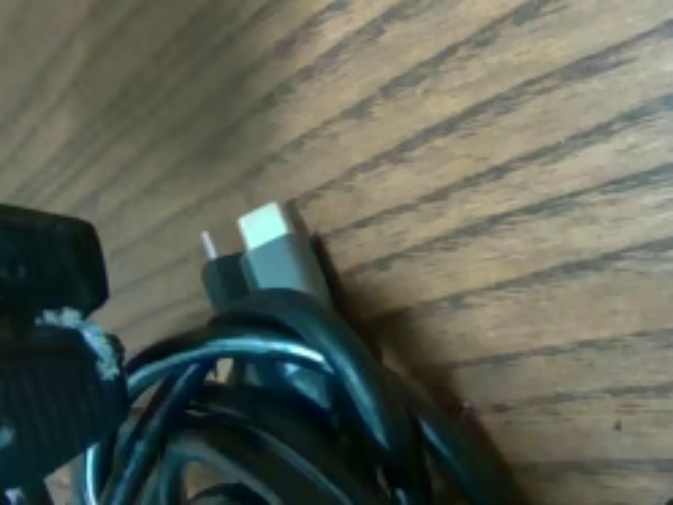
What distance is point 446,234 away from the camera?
0.380 ft

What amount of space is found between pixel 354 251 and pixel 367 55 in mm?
28

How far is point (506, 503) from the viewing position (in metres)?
0.112

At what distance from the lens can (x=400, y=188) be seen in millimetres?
121

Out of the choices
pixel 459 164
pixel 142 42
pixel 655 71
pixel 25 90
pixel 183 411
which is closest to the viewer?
pixel 655 71

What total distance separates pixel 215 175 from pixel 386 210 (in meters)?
0.041

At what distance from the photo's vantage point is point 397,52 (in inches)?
4.65

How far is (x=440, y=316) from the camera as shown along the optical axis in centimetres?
11.9

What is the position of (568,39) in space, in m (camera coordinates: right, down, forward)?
(0.026, -0.024, 0.098)

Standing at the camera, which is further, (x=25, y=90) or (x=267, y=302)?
(x=25, y=90)

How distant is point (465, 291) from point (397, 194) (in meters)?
0.017

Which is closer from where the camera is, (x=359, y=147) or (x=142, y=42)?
(x=359, y=147)

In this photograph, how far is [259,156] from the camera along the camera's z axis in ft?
0.472

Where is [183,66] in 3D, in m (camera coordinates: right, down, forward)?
(-0.027, -0.033, 0.157)

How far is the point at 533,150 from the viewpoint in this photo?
0.104m

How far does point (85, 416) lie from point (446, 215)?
53 millimetres

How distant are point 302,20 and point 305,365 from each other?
0.051 meters

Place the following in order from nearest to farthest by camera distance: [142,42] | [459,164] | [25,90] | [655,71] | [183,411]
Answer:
[655,71], [459,164], [183,411], [142,42], [25,90]

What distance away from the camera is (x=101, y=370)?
110mm

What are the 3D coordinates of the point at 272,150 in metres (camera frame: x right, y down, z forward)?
(-0.010, -0.016, 0.141)

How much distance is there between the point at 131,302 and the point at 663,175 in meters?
0.119

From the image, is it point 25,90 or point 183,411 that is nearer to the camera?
point 183,411

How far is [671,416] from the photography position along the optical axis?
3.76 inches
